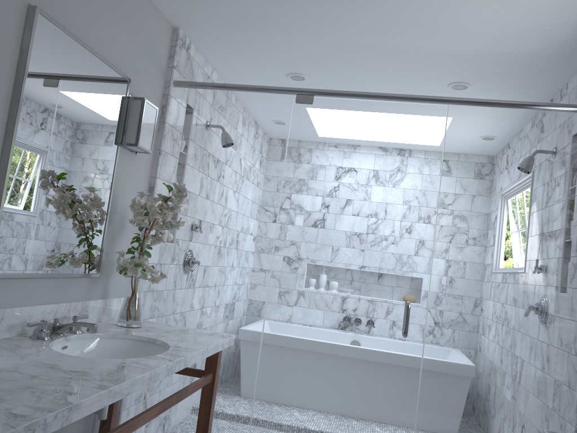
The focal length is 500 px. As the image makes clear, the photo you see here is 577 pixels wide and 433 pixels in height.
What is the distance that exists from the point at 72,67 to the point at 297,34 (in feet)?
4.19

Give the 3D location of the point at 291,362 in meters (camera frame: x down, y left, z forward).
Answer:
(1.64, -0.03, 5.61)

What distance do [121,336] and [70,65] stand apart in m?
1.16

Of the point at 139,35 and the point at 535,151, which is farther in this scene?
the point at 535,151

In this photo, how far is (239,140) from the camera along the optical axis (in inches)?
287

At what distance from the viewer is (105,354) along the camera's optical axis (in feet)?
7.02

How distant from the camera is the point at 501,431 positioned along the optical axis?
5.14m

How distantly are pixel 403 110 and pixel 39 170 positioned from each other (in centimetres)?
584

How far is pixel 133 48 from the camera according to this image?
2.51 metres

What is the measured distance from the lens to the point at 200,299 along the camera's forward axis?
579cm

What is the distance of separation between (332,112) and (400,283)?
297cm

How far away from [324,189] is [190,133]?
2.14 m

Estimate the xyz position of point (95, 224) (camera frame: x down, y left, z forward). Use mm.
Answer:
(38, 889, 2303)

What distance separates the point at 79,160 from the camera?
2135 millimetres

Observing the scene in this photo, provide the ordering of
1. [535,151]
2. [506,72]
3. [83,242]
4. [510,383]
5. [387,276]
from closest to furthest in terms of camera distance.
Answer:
[83,242] < [506,72] < [510,383] < [535,151] < [387,276]

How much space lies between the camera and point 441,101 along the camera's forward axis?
2.61 meters

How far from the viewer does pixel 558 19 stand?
2307 millimetres

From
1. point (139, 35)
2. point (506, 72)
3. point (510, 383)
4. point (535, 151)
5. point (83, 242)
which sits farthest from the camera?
point (535, 151)

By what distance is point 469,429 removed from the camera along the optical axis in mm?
5552

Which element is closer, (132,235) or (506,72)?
(132,235)

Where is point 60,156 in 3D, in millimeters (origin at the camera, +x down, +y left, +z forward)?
(-241, 917, 2006)

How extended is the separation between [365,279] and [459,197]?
1.89 meters

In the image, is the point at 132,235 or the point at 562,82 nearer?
the point at 132,235
